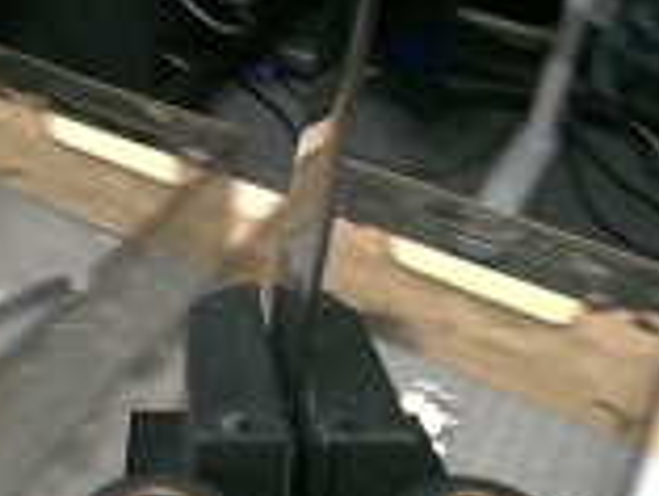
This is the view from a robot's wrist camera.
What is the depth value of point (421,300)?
approximately 41.7 centimetres
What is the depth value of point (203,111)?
approximately 174.2 centimetres
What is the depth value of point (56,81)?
approximately 43.5 centimetres
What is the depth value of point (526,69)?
approximately 195.4 centimetres
